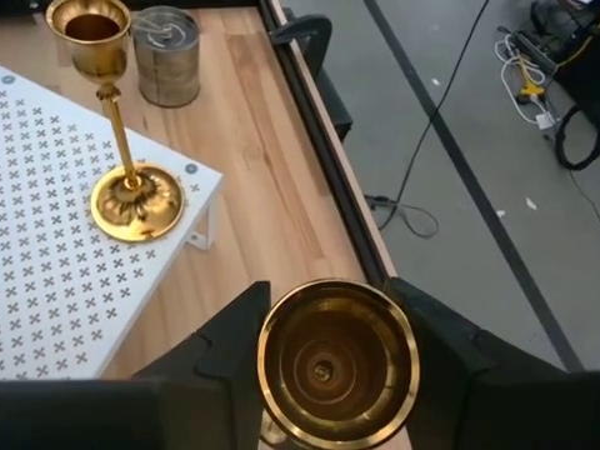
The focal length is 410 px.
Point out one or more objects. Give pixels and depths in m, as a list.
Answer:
- brass candle stick holder [335, 363]: 0.088 m

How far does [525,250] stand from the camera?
1635 mm

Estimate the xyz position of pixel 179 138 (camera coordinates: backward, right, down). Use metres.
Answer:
(-0.503, -0.151, -0.108)

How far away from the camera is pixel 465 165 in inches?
69.92

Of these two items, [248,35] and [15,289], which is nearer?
[15,289]

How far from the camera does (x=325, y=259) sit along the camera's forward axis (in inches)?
18.68

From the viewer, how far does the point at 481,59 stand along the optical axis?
214.7cm

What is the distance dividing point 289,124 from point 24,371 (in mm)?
415

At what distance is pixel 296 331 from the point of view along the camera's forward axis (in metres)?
0.087

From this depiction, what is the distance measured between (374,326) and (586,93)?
8.370 feet

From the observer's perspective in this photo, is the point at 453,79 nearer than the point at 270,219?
No

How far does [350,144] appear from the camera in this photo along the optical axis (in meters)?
1.692

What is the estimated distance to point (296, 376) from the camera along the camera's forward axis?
0.086m

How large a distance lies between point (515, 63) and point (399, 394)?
2.550m

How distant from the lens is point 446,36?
217.9 centimetres

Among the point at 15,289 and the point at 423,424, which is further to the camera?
the point at 15,289

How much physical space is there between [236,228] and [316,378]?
0.387m

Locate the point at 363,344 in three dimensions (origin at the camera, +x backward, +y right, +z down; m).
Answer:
(-0.087, 0.013, 0.026)
